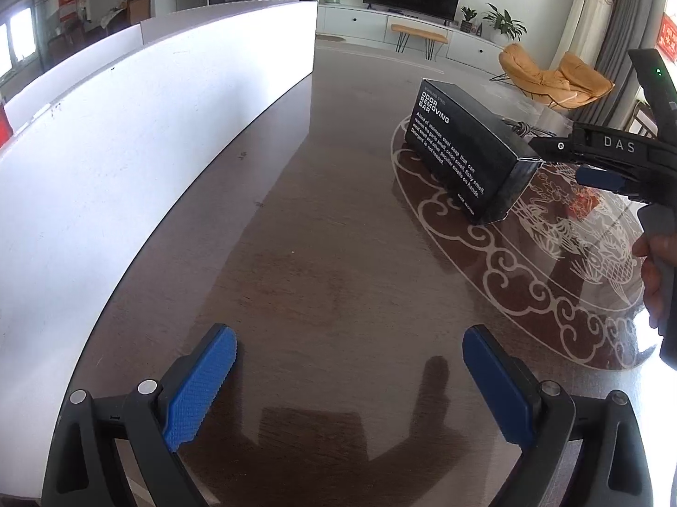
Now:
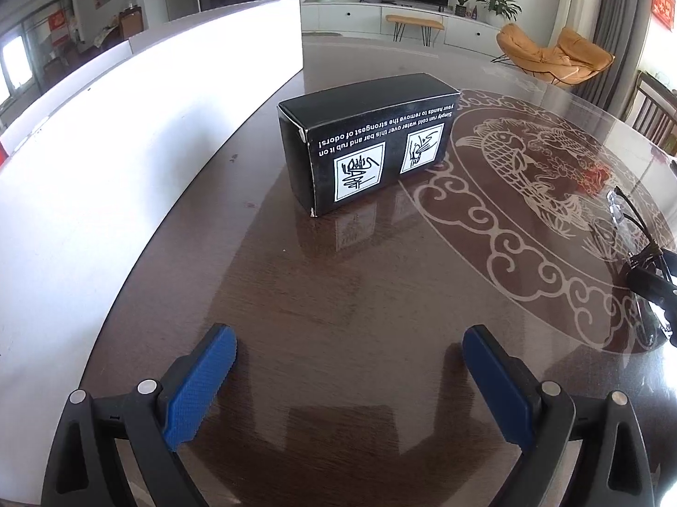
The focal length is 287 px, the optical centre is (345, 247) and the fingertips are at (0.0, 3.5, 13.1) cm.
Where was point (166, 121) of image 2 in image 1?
[181, 111]
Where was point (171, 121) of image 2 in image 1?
[185, 112]
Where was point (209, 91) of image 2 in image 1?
[226, 85]
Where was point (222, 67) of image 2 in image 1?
[239, 63]
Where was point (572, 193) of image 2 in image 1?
[564, 217]
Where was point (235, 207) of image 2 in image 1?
[241, 204]
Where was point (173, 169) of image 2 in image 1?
[182, 161]
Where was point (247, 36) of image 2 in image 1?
[264, 35]
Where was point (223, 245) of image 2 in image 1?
[226, 240]
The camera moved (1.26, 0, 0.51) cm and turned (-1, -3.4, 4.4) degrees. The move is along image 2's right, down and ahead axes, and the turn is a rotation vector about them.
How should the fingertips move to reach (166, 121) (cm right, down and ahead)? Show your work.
Match in image 1: (181, 111)
Lens distortion: too large to triangulate
Depth ≈ 13.8 cm
Right of the camera ≈ -11.0 cm
Down from the camera ≈ -7.7 cm
From the fingertips = (right, down, depth) - fingertips = (-11.0, -7.7, 13.8) - (0.0, 3.5, 13.1) = (-11.0, -11.2, 0.7) cm
Between the fingers? no
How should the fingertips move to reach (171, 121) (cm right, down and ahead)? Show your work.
Match in image 1: (185, 112)
Lens distortion: too large to triangulate
Depth ≈ 14.3 cm
Right of the camera ≈ -10.9 cm
Down from the camera ≈ -7.9 cm
From the fingertips = (right, down, depth) - fingertips = (-10.9, -7.9, 14.3) - (0.0, 3.5, 13.1) = (-10.9, -11.4, 1.2) cm
Between the fingers? no
